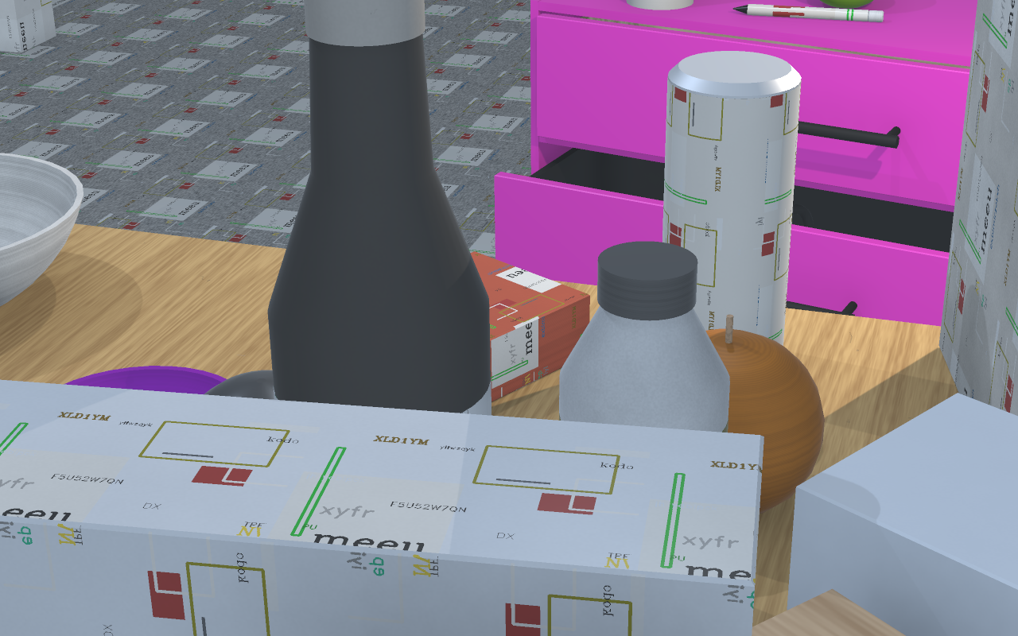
Between the can at pixel (733,183) and the point at (740,544), the one lying at greater depth is the can at pixel (733,183).
Between the point at (777,67) and the point at (98,113), the one lying at greater depth is the point at (98,113).
Between the point at (733,63) and the point at (344,146), the one lying at greater depth is the point at (733,63).
